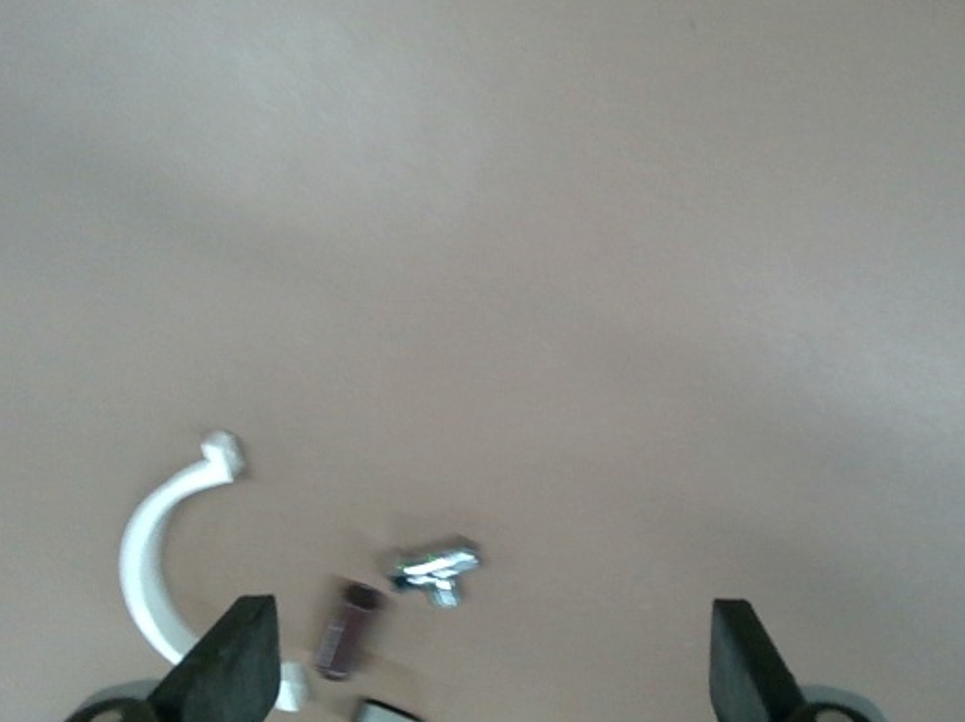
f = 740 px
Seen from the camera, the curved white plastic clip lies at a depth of fifty centimetres.
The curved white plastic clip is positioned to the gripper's left.
